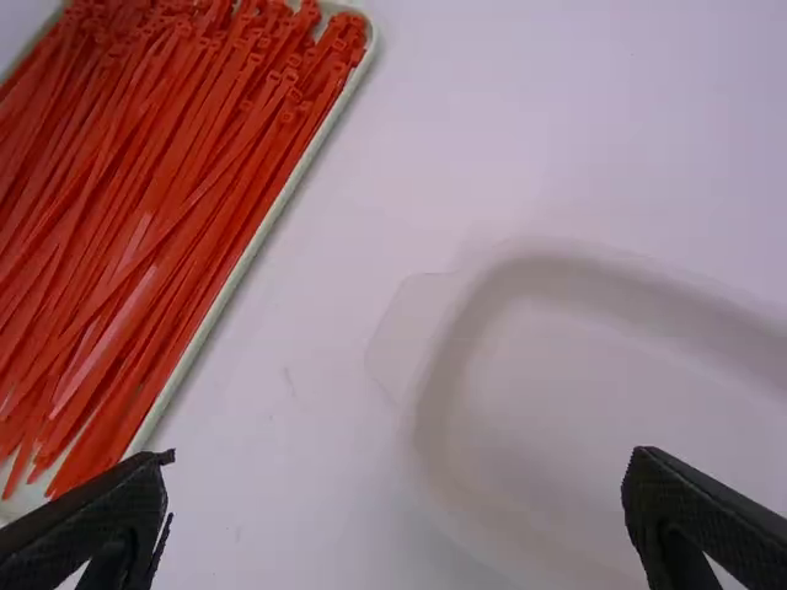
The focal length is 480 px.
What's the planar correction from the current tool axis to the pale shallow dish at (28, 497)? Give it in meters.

Left 0.199 m, then down 0.136 m.

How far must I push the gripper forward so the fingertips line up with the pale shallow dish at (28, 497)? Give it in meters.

0.115 m.

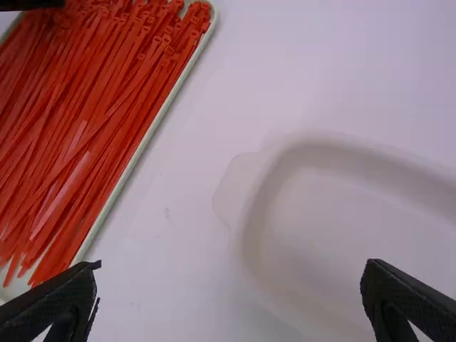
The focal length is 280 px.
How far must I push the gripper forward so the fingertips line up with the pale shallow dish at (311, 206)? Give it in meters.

0.139 m.

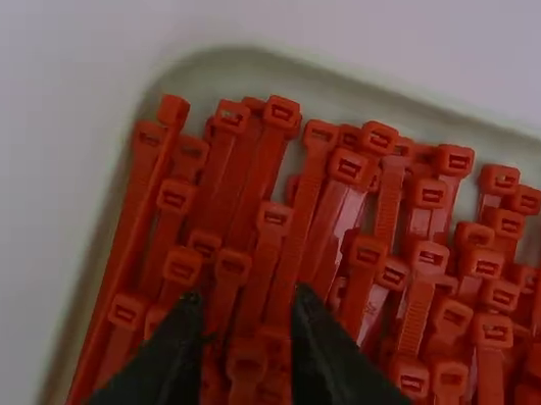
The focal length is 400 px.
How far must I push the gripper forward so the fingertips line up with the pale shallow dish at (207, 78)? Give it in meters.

0.044 m.

